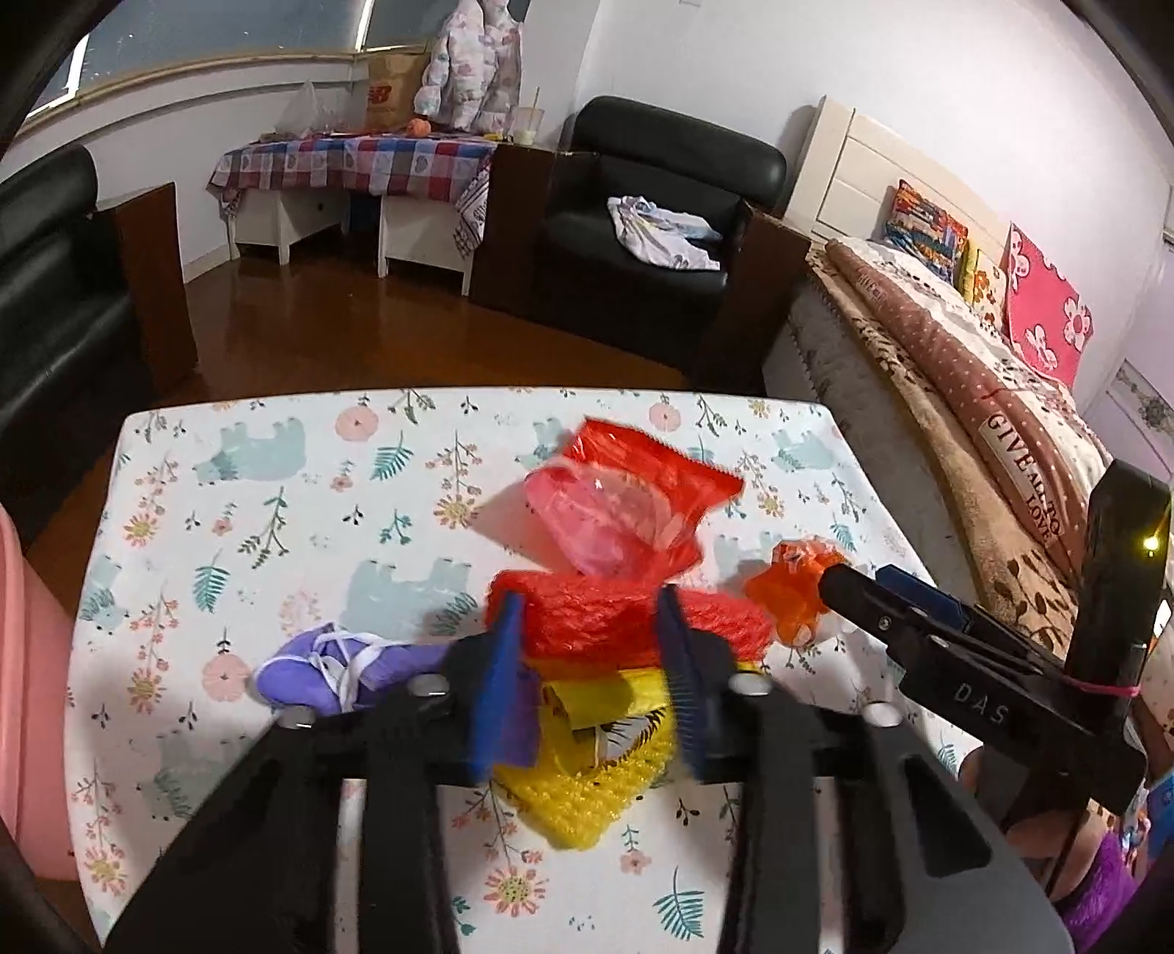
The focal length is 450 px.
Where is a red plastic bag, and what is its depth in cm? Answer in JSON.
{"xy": [623, 507], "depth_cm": 20.4}
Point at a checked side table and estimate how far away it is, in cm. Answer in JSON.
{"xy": [352, 162], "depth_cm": 104.6}
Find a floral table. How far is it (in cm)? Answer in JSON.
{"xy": [242, 514], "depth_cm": 16.7}
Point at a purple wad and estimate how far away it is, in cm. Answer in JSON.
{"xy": [330, 661], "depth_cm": 12.6}
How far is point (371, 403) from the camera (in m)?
0.224
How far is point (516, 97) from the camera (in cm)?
123.0
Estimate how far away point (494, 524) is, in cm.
20.6
